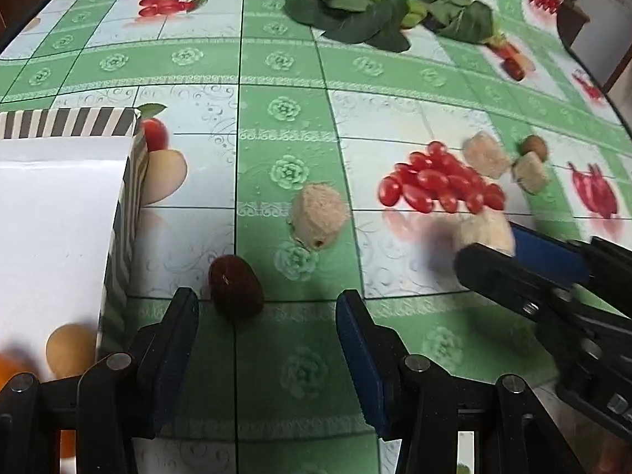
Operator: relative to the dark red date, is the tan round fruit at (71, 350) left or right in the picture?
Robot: left
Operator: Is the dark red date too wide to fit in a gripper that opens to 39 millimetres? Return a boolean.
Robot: false
